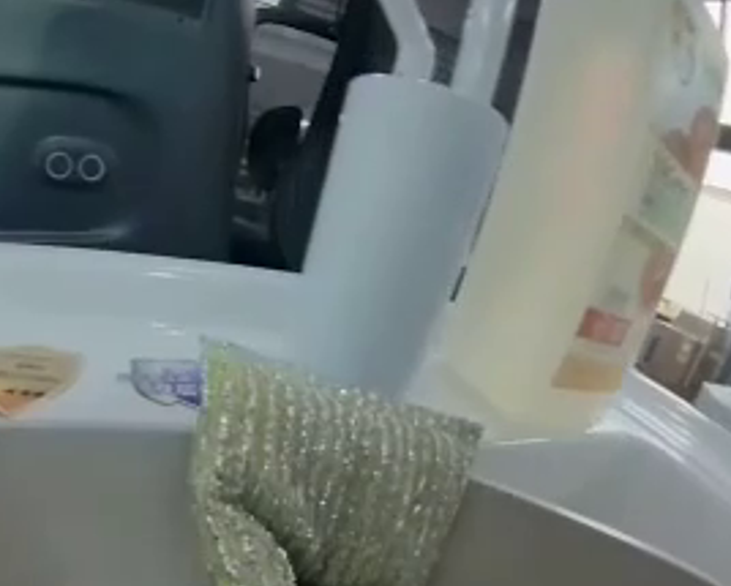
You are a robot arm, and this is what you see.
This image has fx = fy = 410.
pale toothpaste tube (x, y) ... pale toothpaste tube not visible
sensor-to-spot at column 6, row 347 distance ... 11 cm
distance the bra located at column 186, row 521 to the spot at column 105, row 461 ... not in frame
can see the scrubber ... true
